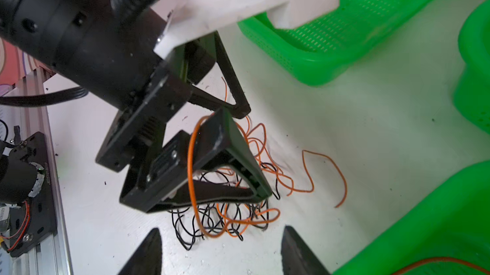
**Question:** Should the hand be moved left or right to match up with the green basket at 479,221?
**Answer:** right

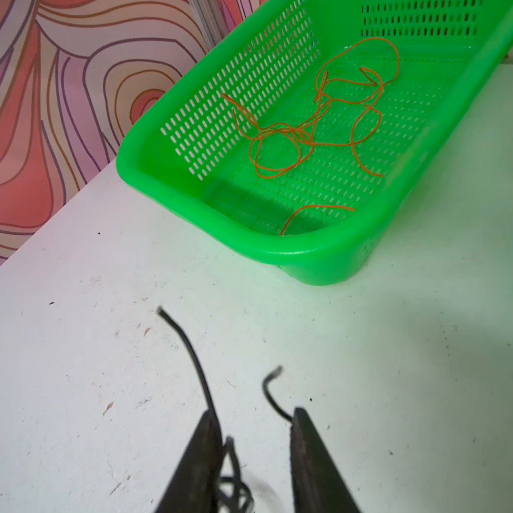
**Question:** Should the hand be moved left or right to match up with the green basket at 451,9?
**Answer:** right

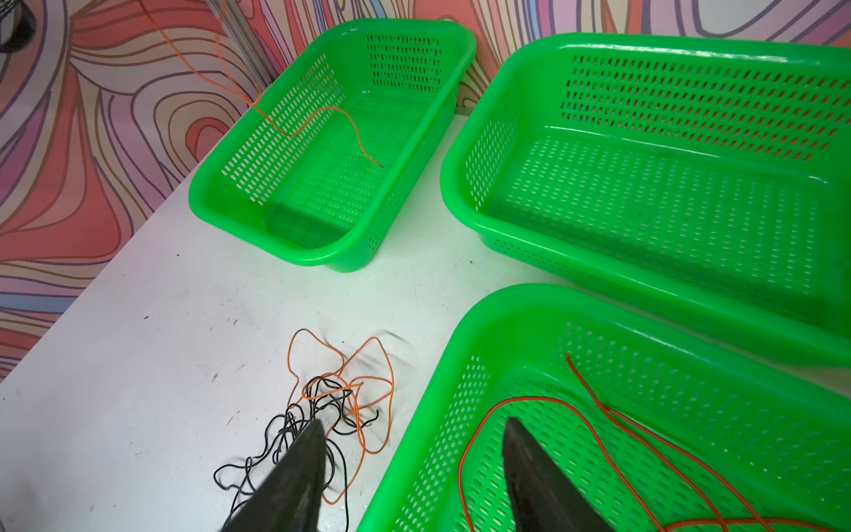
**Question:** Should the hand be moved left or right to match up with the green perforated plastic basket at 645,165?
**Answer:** right

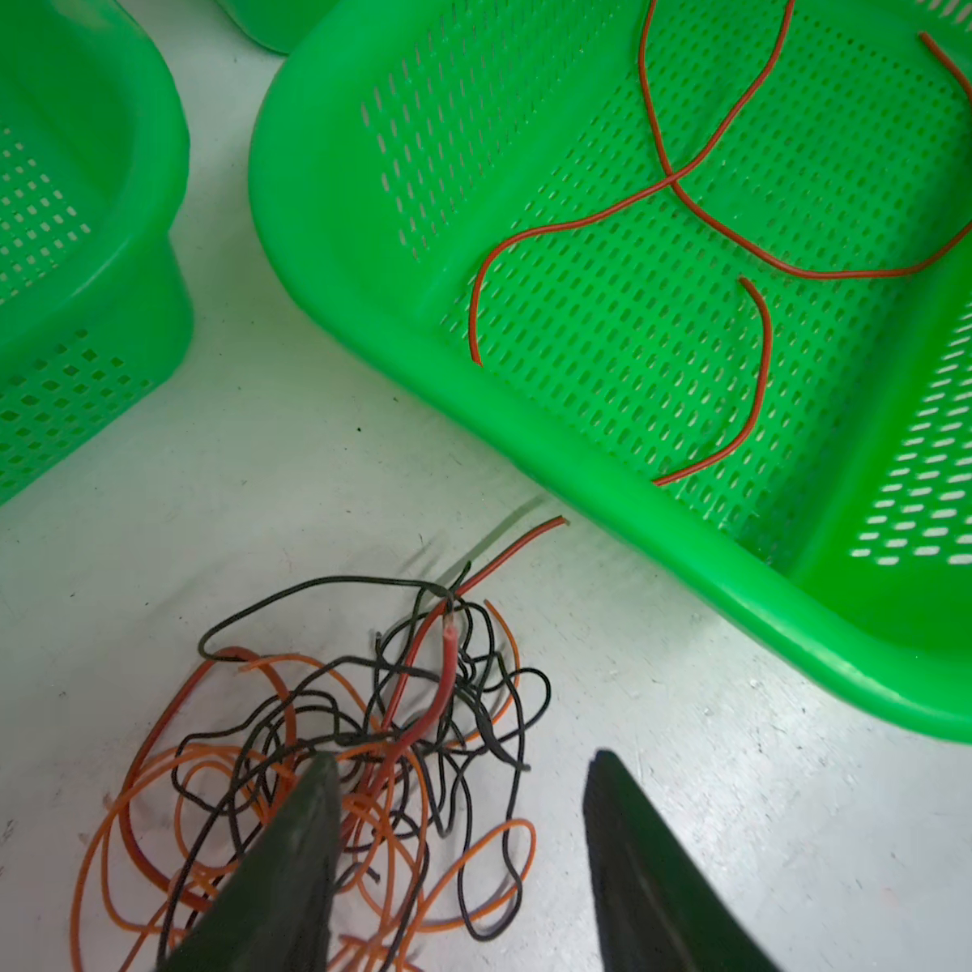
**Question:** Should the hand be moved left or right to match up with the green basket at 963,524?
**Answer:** right

